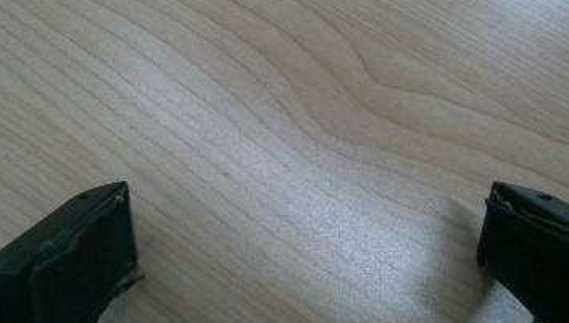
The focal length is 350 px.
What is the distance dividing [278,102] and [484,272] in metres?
0.078

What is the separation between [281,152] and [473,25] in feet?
0.274

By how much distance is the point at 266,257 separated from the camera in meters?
0.097

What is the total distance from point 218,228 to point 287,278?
0.024 metres

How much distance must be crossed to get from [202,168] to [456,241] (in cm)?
7.7

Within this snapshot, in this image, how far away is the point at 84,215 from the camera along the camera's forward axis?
0.066 meters

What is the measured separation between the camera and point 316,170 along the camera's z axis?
106 millimetres

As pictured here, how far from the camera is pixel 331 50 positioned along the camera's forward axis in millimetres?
121

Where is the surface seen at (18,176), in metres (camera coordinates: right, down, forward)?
(-0.081, 0.005, 0.103)

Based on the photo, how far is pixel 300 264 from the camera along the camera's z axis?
0.096 m

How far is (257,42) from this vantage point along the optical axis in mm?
122

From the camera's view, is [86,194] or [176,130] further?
[176,130]

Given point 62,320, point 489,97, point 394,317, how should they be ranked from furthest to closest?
point 489,97
point 394,317
point 62,320

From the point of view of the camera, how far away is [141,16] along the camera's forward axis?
0.125 meters

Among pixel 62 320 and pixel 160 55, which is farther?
pixel 160 55

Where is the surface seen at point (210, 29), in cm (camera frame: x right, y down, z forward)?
(-2.6, -4.6, 12.4)

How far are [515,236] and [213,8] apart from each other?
0.115 metres

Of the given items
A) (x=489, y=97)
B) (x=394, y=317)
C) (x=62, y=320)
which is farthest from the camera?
(x=489, y=97)

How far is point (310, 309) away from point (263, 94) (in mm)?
67

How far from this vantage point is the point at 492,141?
0.362 feet

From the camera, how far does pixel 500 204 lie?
78 mm

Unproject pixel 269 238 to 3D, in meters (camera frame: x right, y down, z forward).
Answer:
(-0.004, 0.022, 0.099)
